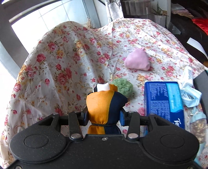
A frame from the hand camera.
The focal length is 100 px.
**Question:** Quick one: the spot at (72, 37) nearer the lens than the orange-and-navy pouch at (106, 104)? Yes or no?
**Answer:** no

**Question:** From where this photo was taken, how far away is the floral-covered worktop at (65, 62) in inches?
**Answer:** 9.0

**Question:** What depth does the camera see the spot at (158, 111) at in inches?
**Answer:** 6.7

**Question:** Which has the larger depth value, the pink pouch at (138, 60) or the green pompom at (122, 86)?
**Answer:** pink pouch

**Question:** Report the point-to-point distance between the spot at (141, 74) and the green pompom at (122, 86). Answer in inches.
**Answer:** 4.1

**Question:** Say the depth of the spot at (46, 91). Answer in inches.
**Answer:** 6.9

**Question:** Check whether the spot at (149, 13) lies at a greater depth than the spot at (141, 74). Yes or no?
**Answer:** yes

